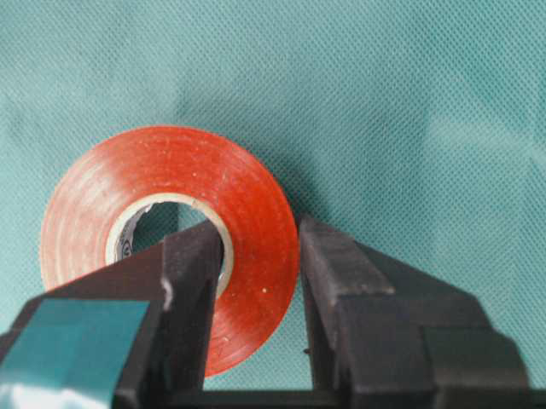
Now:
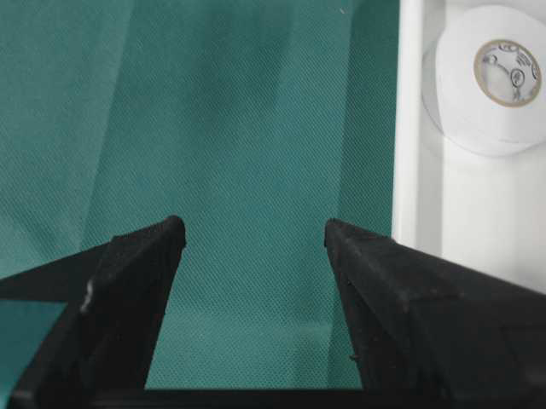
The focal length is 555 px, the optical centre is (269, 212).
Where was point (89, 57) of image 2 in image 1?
out of view
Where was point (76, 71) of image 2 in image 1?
out of view
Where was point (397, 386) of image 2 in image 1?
on the gripper
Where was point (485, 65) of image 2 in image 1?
out of view
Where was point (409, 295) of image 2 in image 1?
on the gripper
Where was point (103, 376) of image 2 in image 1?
on the gripper
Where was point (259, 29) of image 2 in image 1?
out of view
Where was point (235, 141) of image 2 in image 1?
out of view
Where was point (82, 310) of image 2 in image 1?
on the gripper
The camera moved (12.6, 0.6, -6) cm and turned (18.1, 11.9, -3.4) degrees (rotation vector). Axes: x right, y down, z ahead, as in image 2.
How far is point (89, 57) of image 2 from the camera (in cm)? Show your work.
In image 1: out of view, so can't triangulate
Estimated depth ≈ 26.1 cm
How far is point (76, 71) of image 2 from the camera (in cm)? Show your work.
In image 1: out of view, so can't triangulate
Estimated depth ≈ 25.8 cm
